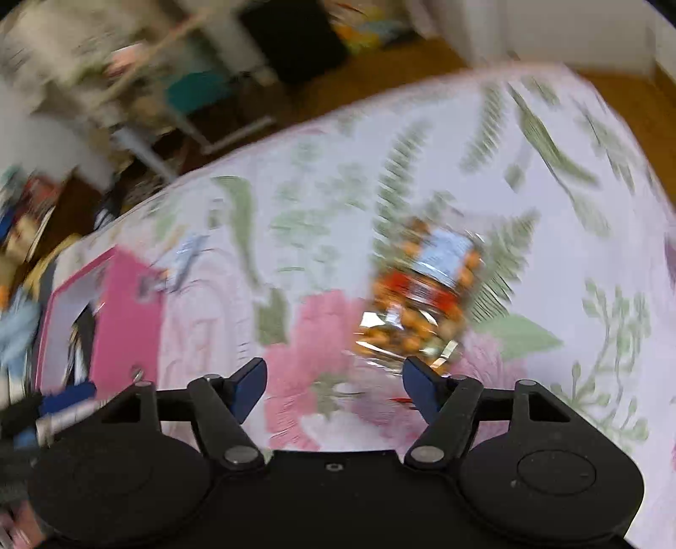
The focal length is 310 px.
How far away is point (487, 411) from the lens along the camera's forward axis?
0.261 feet

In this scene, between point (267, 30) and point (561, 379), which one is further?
point (267, 30)

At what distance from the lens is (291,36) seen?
105.8 cm

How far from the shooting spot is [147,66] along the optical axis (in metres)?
0.624

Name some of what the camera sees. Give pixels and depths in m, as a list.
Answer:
- small packet [178,266]: 0.420 m
- pink box [131,304]: 0.378 m

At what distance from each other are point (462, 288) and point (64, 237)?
1.457m

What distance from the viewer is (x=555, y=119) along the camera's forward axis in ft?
0.873

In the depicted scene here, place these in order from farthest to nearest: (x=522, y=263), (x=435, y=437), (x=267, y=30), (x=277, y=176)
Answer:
(x=267, y=30)
(x=277, y=176)
(x=522, y=263)
(x=435, y=437)

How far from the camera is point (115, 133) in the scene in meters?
0.775

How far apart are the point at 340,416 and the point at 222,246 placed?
280 mm

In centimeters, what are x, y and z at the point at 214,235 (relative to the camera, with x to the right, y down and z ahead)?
(-17.2, -8.3, 43.0)

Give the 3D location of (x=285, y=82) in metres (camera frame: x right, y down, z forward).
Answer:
(-0.237, -1.049, 1.310)

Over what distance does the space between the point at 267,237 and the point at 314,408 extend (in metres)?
0.213

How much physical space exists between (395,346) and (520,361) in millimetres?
106

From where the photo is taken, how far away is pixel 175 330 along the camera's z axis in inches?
15.64

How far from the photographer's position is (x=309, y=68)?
1.240 m

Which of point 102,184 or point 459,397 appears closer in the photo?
point 459,397

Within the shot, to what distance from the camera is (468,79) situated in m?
0.348
